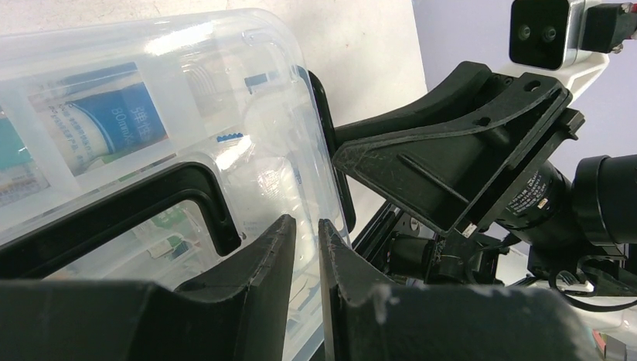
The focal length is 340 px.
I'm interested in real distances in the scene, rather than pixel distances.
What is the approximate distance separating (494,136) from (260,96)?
0.414 feet

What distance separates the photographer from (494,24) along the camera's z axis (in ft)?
1.785

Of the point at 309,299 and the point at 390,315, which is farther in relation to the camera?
the point at 309,299

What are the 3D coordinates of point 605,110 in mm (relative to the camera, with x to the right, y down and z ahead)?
(444, -109, 517)

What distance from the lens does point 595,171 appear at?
219mm

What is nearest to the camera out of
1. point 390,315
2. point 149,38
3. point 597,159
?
point 390,315

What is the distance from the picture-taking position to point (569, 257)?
0.257 m

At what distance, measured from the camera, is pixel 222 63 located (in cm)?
12.1

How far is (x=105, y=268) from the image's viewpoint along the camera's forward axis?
9.4 cm

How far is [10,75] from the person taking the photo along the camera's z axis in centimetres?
7.8

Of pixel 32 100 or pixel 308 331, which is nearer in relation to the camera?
pixel 32 100

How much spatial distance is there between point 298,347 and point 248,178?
9.5 cm

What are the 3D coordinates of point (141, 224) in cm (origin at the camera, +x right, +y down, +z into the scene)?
(-5.4, 1.4, 10.2)

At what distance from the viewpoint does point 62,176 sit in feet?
0.281

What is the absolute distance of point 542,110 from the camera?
0.175 meters

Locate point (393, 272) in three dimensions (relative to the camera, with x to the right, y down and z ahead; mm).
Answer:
(110, 136, 493)

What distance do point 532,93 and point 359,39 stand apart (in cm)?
28.7

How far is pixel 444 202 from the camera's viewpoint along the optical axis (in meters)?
0.191

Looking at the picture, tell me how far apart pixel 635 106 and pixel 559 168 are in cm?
14.0

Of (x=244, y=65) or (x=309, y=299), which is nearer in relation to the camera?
(x=244, y=65)

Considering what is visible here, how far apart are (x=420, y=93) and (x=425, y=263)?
290 millimetres

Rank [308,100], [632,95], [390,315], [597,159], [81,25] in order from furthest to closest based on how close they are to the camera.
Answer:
[632,95] > [597,159] > [81,25] > [308,100] > [390,315]

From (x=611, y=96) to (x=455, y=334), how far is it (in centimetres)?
65.5
